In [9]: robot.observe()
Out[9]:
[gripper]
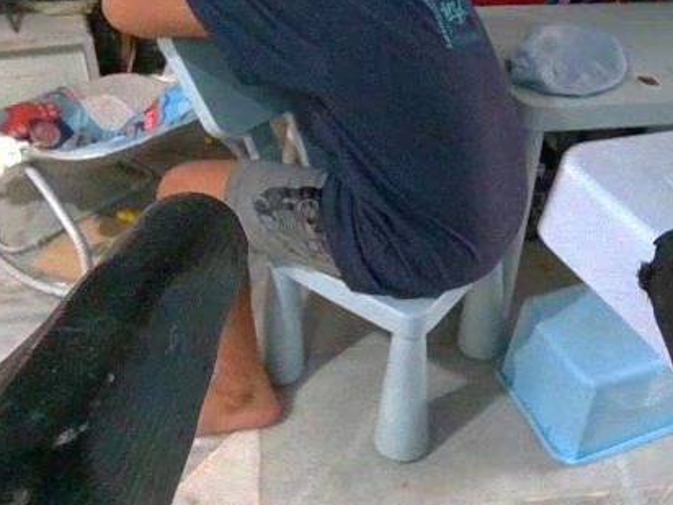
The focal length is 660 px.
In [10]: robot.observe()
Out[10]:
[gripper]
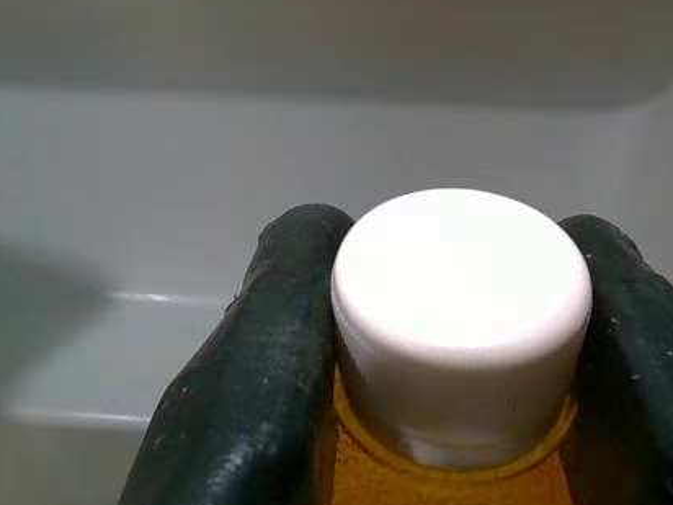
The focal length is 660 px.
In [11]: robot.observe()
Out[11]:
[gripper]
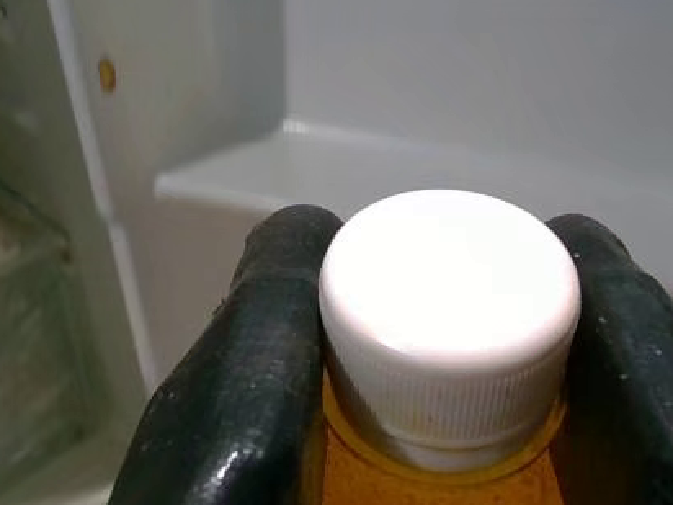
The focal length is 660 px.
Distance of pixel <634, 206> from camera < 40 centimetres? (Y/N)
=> Y
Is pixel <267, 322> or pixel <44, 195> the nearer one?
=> pixel <267, 322>
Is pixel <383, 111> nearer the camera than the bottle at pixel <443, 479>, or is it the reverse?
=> the bottle at pixel <443, 479>
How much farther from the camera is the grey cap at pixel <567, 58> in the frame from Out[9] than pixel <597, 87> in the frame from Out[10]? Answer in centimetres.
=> 86.1 centimetres
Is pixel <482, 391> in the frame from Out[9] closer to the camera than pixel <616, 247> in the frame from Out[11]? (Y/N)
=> N
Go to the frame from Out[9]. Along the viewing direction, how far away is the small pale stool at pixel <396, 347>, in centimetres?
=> 91.0 centimetres
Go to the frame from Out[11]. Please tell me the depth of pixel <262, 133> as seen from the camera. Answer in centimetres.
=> 32.5 centimetres
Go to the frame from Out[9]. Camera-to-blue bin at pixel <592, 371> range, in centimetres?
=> 94.1 centimetres
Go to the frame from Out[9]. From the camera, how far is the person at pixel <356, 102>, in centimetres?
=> 76.2 centimetres
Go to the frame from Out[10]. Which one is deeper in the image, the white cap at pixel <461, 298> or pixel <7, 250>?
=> pixel <7, 250>
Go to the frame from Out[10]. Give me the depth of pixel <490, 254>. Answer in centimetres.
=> 7.3 centimetres
